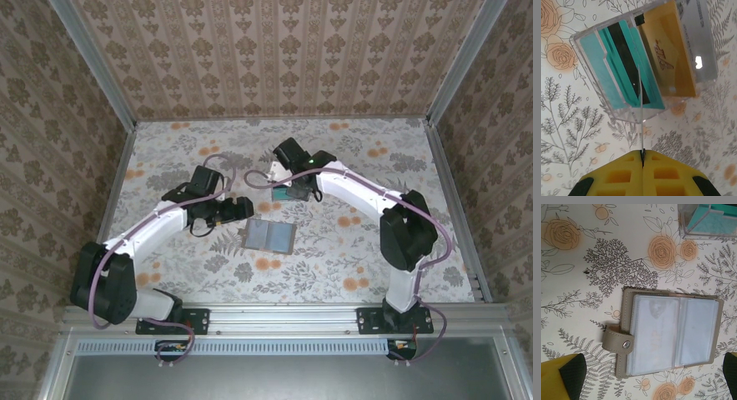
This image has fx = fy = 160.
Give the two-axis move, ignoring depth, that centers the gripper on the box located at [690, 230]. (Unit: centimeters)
4.6 cm to the right; 6.6 cm up
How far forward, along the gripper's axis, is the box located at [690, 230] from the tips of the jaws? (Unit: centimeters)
about 14.1 cm
